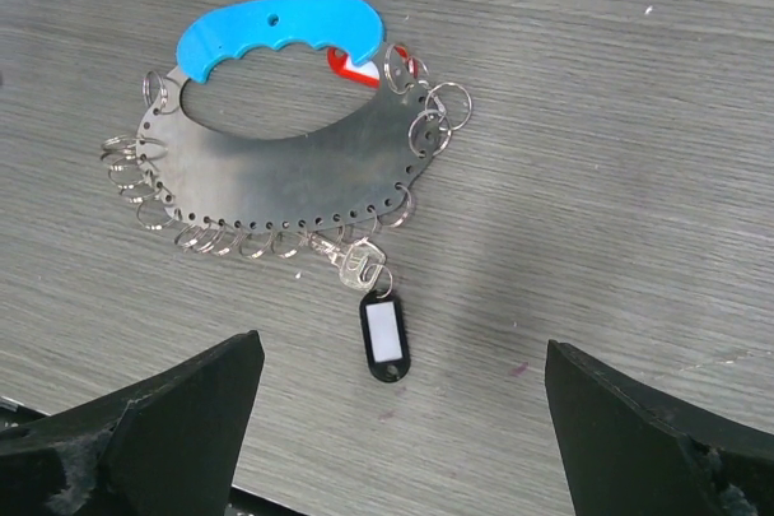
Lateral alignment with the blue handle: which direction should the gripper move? Left.
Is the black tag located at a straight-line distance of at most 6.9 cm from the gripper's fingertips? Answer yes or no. No.
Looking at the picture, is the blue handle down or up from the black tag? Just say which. Up.
